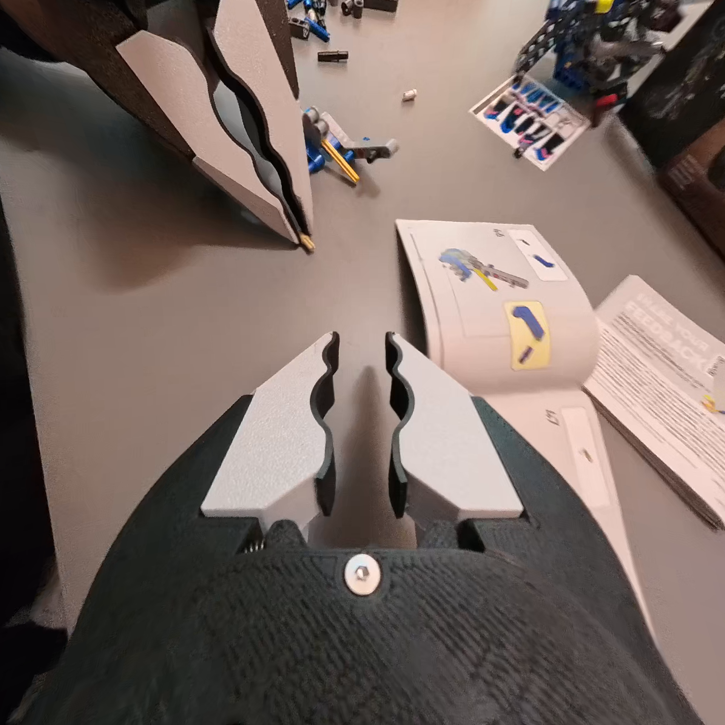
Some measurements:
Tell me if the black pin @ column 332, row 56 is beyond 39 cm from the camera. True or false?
false

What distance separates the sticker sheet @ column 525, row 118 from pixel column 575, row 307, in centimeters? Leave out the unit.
18.9

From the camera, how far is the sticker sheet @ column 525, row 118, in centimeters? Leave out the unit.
25.5

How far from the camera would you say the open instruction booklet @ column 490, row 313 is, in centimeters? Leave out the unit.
17.0

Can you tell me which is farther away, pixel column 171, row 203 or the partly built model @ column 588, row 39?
partly built model @ column 588, row 39

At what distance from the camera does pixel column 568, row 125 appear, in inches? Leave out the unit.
10.2

